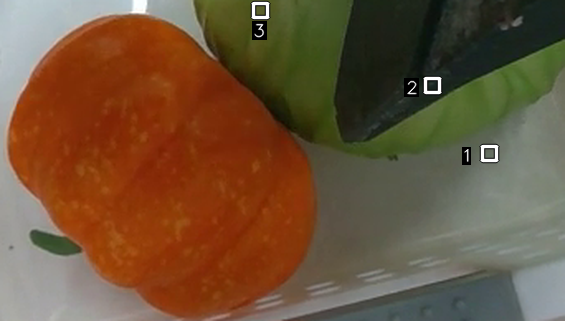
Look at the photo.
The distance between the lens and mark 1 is 9.2 in.
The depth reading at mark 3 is 6.4 in.
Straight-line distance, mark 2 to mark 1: 4.9 in.
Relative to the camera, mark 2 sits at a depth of 4.6 in.
